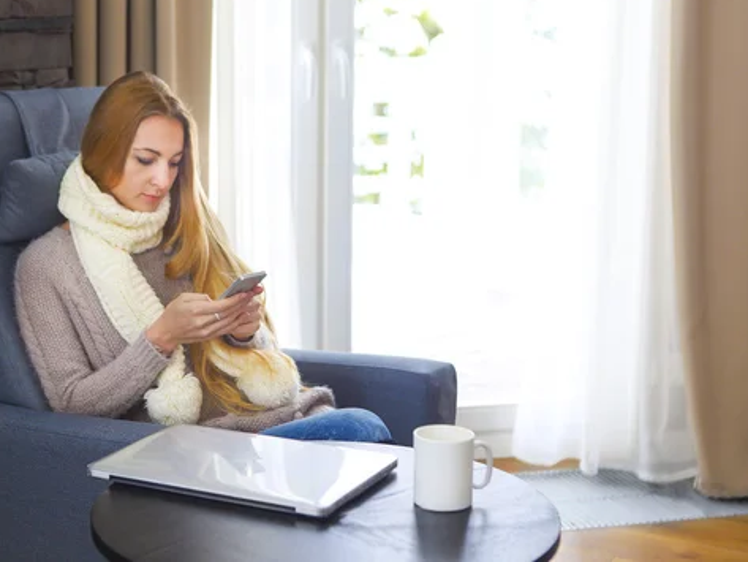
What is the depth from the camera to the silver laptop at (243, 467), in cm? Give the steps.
Opposite edges: (99, 459), (371, 488)
Real size across the view ≈ 33.7 cm
Size in pixels = sqrt((371 - 99)^2 + (488 - 459)^2) = 274 px
Focal length ≈ 1360 px
Depth = focal length * real size / size in pixels = 1360 * 33.7 / 274 = 167.3 cm
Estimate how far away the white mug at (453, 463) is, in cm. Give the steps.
Opposite edges: (452, 425), (452, 512)
Real size across the view ≈ 10.1 cm
Size in pixels = 512 - 425 = 87 px
Depth = focal length * real size / size in pixels = 1360 * 10.1 / 87 = 157.9 cm
